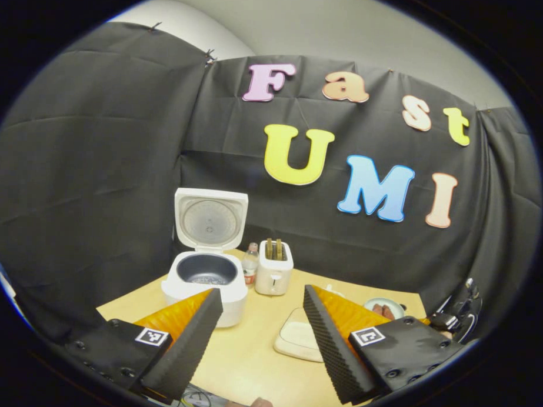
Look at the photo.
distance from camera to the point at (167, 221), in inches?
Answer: ~43 inches
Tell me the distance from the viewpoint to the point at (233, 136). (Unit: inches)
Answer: ~42 inches
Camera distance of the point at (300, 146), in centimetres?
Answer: ~97 centimetres
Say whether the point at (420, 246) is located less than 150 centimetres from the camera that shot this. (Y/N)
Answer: Y
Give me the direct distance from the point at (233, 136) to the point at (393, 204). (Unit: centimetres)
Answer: ~101 centimetres
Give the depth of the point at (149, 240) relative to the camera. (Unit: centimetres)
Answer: ~97 centimetres
